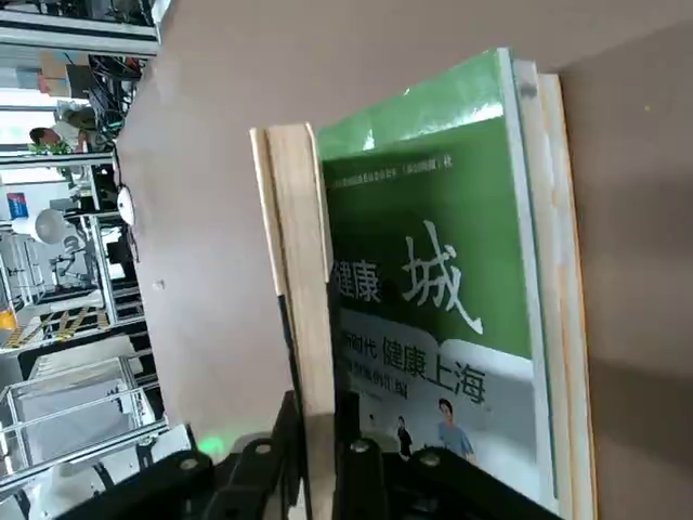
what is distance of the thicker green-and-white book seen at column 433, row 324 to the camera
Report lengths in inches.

I'd say 8.0 inches.

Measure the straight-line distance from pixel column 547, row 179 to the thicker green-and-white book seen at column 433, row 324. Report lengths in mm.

~83 millimeters

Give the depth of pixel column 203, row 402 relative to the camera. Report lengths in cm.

It's about 103.1 centimeters away.

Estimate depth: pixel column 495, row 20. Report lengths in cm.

About 19.2 centimeters from the camera.

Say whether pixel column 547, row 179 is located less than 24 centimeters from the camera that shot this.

Yes

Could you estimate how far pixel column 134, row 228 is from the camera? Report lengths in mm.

The camera is 1547 millimeters from pixel column 134, row 228.

